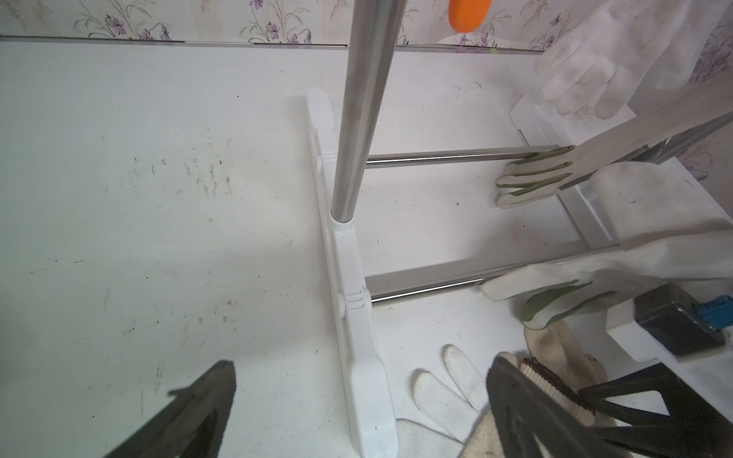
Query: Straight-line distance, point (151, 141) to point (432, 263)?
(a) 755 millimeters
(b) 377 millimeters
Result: b
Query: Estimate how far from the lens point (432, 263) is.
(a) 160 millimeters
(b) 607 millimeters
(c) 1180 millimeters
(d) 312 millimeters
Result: d
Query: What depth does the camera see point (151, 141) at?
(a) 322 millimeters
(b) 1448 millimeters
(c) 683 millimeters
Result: a
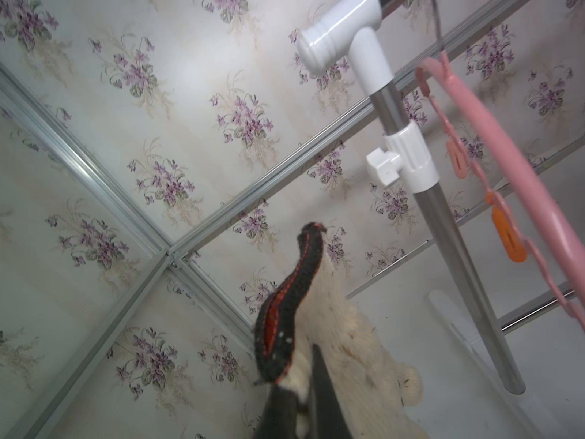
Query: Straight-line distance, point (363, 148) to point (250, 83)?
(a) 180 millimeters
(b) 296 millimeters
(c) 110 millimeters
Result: b
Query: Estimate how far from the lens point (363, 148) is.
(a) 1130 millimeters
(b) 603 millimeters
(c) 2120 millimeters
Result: b
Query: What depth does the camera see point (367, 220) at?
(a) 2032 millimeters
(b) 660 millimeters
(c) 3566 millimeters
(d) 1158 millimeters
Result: b
